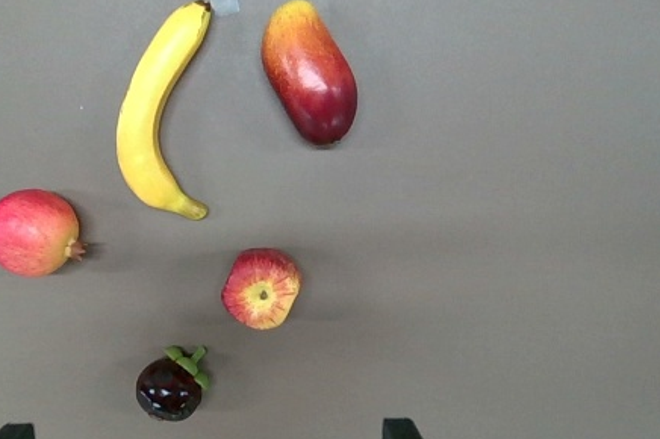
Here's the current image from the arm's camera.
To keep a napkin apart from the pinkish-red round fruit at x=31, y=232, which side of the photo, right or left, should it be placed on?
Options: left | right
right
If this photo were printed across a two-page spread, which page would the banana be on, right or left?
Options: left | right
left
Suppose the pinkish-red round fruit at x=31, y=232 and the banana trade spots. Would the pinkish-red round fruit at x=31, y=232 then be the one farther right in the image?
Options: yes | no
yes
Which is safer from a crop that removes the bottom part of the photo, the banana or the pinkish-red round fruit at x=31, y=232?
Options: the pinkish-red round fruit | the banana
the banana
